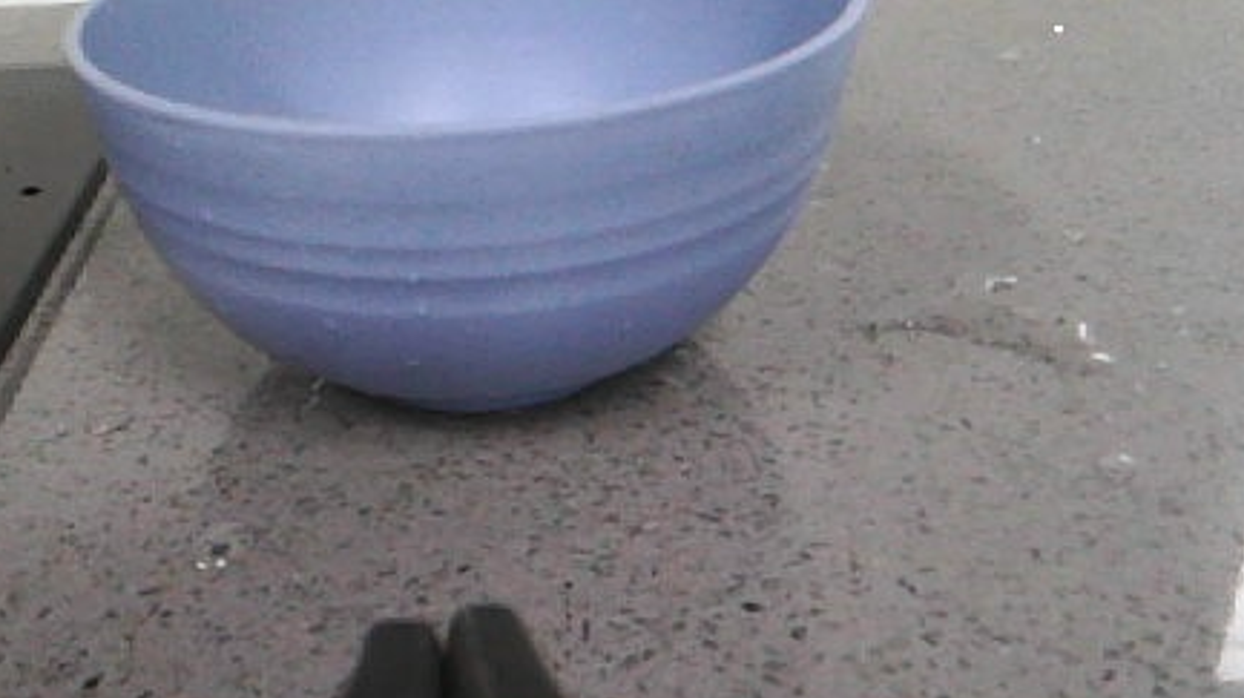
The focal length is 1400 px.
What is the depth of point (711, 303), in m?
0.251
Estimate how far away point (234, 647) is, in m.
0.220
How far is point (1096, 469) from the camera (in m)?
0.250
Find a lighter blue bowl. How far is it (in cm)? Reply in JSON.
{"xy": [458, 156], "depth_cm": 20.7}
